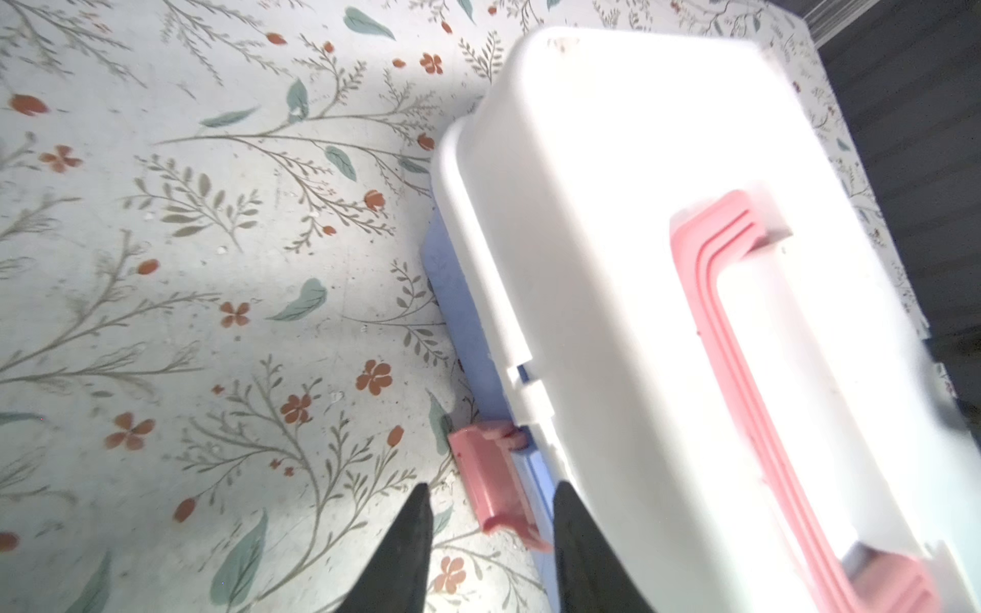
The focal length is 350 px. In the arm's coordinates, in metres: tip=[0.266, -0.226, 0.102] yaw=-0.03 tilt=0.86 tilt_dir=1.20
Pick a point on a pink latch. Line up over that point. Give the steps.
Pink latch: pixel (482, 469)
Going straight down, the gripper lands at: (423, 474)
Offset right in the image ≈ 0.023 m
Offset up in the image ≈ 0.003 m
Image right, in the arm's axes = (cos(yaw), sin(yaw)) = (cos(-0.03), sin(-0.03)) = (1.000, -0.030)
Image up, in the arm's axes = (-sin(yaw), cos(yaw)) = (0.030, 1.000)
Move = offset right * image right + offset up * image up = 0.023 * (1.000, -0.030) + 0.003 * (0.030, 1.000) = (0.023, 0.002) m
Target = tip + move = (0.266, -0.226) + (0.023, 0.002) = (0.289, -0.224) m
Length of the move = sqrt(0.023^2 + 0.002^2) = 0.023 m
Lined up before the move (within 0.02 m)? 0.023 >= 0.02, so no
